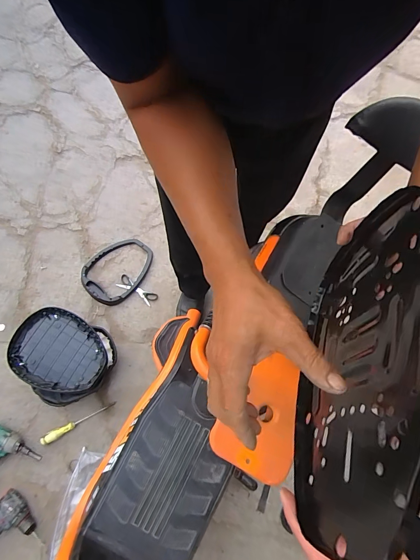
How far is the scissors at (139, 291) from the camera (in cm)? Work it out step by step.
Edges: (120, 277), (156, 300)
Real size parallel to the image plane ≈ 17.0 cm
Apparent size = √((156 - 120)² + (300 - 277)²) = 43 px
Focal length ≈ 310 px
Distance from the camera = focal length × real size / apparent size = 310 × 17.0 / 43 = 122.6 cm
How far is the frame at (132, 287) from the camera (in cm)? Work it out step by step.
Edges: (89, 294), (147, 245)
Real size parallel to the image plane ≈ 30.9 cm
Apparent size = √((147 - 89)² + (294 - 245)²) = 76 px
Distance from the camera = focal length × real size / apparent size = 310 × 30.9 / 76 = 126.0 cm
